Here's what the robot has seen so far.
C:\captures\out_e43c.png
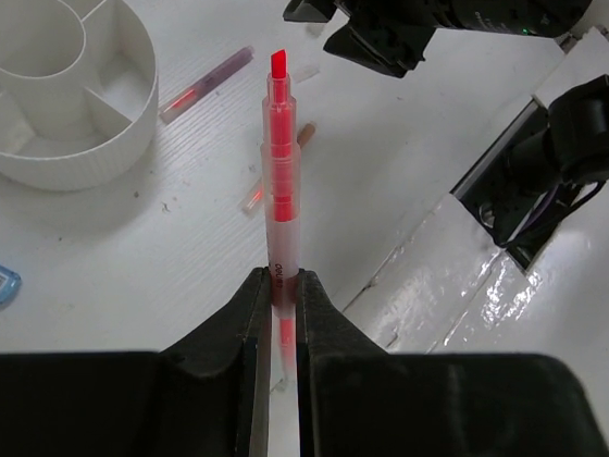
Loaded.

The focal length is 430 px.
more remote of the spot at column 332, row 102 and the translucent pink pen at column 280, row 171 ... The spot at column 332, row 102.
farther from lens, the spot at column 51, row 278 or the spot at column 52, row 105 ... The spot at column 51, row 278.
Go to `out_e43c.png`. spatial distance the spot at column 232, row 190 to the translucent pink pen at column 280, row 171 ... 298 millimetres.
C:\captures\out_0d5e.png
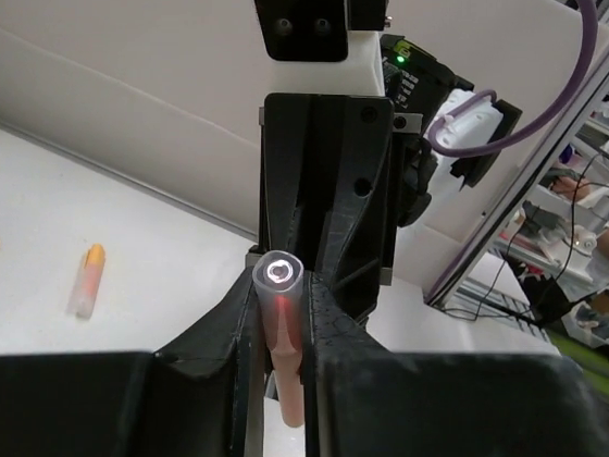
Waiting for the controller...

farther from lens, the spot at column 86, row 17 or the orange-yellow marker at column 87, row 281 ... The spot at column 86, row 17.
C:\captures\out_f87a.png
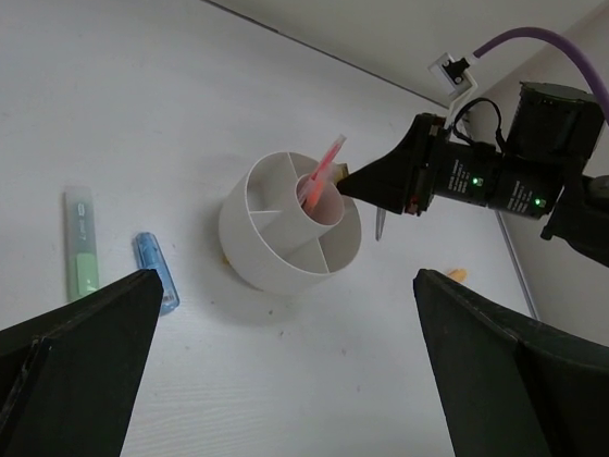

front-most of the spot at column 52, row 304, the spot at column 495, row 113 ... The spot at column 52, row 304.
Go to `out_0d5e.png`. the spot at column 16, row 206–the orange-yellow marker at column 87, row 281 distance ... 180 millimetres.
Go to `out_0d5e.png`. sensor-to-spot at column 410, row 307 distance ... 804 millimetres.
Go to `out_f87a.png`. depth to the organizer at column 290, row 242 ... 455 millimetres.
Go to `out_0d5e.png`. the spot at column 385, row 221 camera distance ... 201 millimetres.
